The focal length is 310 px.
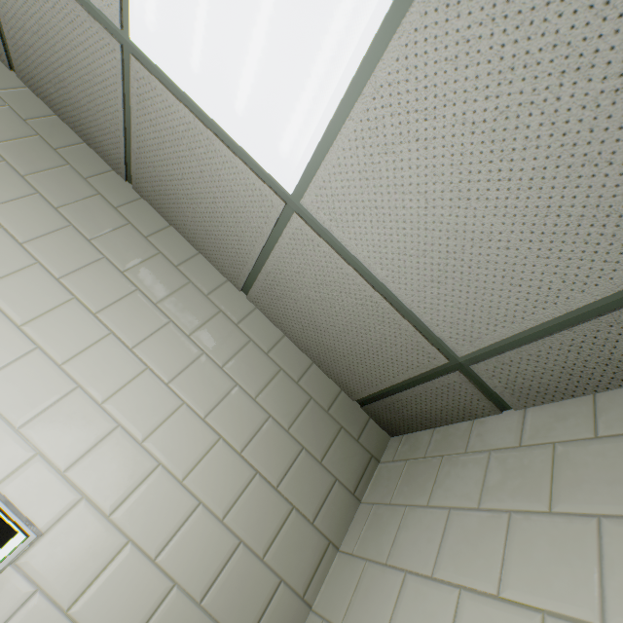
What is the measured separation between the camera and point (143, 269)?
69.3 inches

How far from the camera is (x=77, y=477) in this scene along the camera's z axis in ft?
4.09

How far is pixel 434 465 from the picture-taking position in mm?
1461

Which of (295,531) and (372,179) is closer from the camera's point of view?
(372,179)

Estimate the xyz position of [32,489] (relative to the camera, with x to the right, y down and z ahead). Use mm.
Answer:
(-1054, 671, 1177)

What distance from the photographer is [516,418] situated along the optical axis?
1292 millimetres

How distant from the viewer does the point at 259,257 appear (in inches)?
66.7

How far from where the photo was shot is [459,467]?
1329 mm

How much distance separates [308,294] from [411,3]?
3.68ft

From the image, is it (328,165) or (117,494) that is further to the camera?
(117,494)

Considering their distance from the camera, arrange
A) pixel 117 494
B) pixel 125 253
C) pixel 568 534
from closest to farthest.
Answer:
pixel 568 534 < pixel 117 494 < pixel 125 253

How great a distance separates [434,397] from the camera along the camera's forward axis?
1552 mm

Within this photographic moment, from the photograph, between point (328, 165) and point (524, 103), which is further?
point (328, 165)

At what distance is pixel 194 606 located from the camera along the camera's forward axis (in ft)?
4.02

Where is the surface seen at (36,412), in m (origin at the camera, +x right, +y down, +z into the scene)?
(-1.13, 0.41, 1.28)

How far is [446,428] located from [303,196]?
4.40 ft

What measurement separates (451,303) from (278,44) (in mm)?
1072

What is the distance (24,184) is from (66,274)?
60 cm

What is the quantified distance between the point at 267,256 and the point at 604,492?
153 centimetres

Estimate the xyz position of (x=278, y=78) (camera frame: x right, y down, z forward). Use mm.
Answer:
(-112, -803, 1072)

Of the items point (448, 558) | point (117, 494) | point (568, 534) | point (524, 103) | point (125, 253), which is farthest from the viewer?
point (125, 253)

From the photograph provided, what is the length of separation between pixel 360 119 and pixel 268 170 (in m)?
0.47

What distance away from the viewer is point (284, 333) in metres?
1.96
